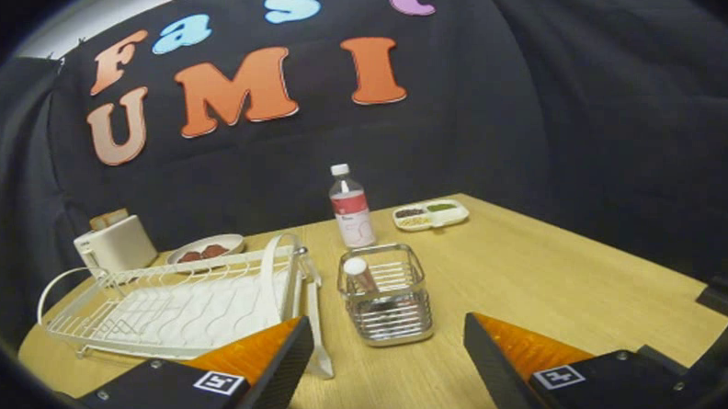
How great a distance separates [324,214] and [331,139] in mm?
240

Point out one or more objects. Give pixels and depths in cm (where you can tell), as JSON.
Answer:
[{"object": "divided snack tray", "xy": [430, 215], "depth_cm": 62.1}, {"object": "white toaster", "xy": [116, 244], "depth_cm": 52.1}, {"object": "wire basket", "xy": [387, 314]}, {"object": "white dish rack", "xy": [176, 307], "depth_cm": 38.7}, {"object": "bottle", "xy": [351, 208], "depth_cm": 51.6}, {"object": "wooden table", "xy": [562, 289], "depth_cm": 28.3}]

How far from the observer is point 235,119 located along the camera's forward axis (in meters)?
0.752

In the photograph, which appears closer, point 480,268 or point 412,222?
point 480,268

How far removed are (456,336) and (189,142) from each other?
2.770ft

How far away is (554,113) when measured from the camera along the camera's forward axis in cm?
77.6

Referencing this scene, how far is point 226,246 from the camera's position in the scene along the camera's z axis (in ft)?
2.185

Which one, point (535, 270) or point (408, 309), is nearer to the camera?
point (408, 309)

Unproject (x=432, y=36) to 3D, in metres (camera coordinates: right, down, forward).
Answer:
(0.203, -0.596, 0.773)

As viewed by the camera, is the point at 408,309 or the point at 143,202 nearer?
the point at 408,309

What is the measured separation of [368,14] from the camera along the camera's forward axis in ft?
2.408

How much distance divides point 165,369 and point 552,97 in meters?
1.057

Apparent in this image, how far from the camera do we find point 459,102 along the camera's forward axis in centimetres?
82.3

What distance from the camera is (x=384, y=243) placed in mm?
550

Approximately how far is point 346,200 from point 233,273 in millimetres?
258

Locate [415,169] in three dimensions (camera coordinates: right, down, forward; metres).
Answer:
(0.145, -0.115, 0.846)

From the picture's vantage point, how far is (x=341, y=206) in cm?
51.8

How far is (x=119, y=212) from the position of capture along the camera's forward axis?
591 millimetres
